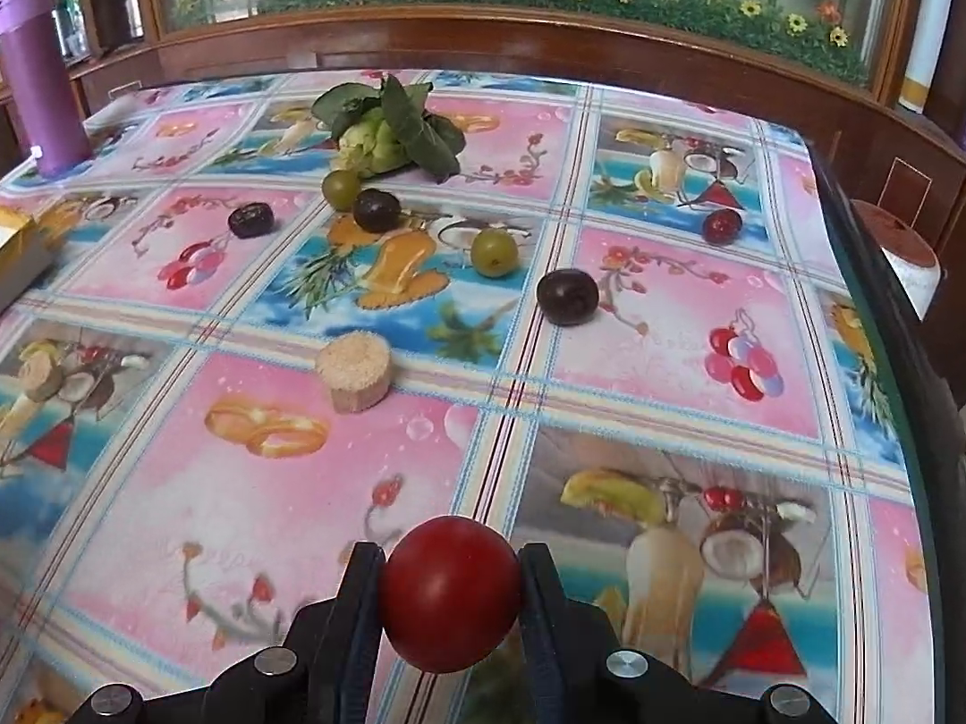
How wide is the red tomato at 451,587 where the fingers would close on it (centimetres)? 2.9 centimetres.
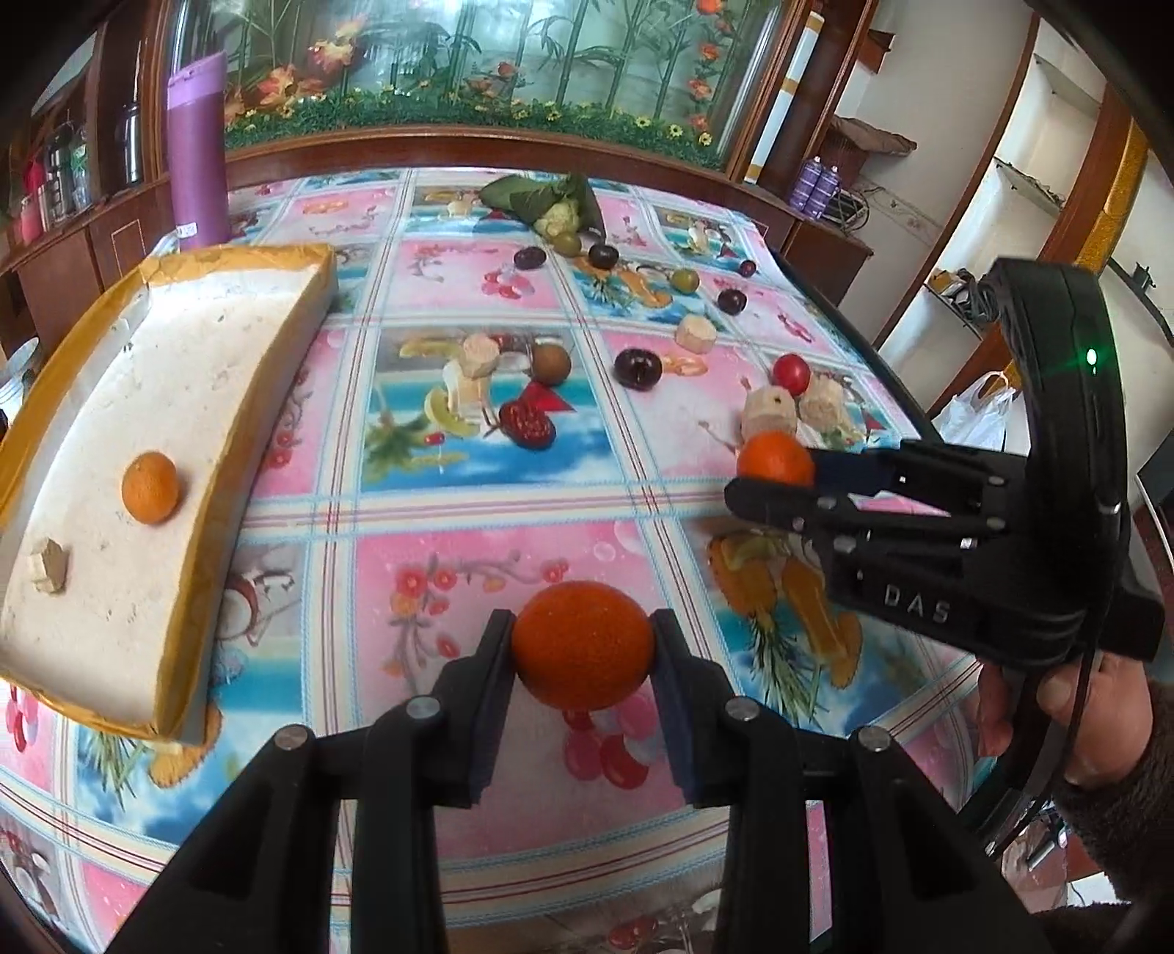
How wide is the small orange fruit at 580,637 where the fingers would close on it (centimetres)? 3.3 centimetres.
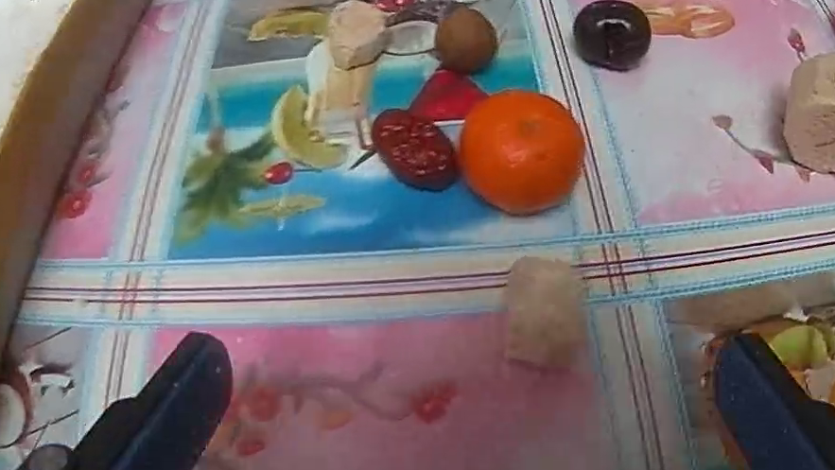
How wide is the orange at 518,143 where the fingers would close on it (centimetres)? 3.4 centimetres.
